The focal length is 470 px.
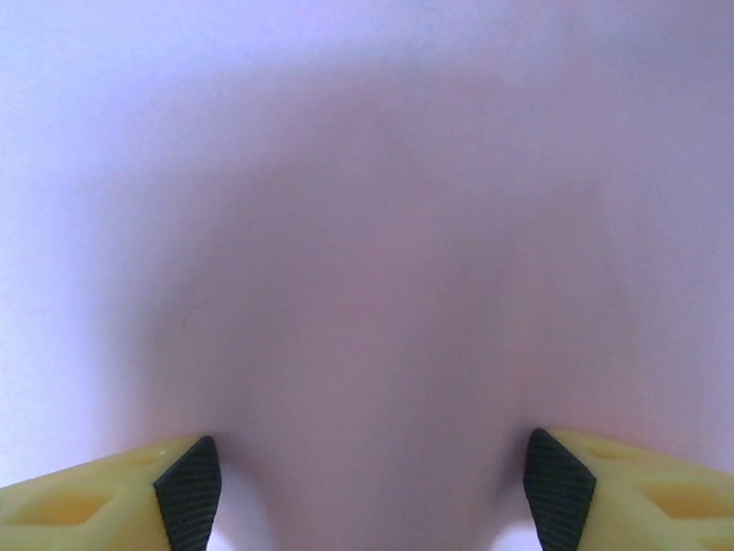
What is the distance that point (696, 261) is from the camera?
84mm

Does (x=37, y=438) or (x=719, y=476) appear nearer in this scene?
(x=719, y=476)

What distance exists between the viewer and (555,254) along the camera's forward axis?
84 millimetres

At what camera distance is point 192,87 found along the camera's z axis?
7.9cm

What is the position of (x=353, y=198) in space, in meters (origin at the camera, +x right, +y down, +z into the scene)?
(-0.002, -0.013, 0.082)

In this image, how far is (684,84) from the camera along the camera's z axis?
0.078 meters

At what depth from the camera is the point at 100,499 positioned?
0.226 ft

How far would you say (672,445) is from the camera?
9.1 cm

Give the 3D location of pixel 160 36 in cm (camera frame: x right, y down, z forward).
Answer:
(-3.4, -3.9, 7.7)

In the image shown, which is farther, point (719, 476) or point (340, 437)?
point (340, 437)

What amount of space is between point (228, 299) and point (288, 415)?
0.025 m

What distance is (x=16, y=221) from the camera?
0.083 meters

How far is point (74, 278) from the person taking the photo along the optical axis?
0.085 m

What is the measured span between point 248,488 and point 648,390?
0.080 meters

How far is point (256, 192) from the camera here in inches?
3.23

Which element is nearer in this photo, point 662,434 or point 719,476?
point 719,476

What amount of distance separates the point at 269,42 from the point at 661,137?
68mm

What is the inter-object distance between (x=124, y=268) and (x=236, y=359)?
0.026 meters

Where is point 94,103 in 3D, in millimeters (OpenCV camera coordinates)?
(-46, -29, 79)
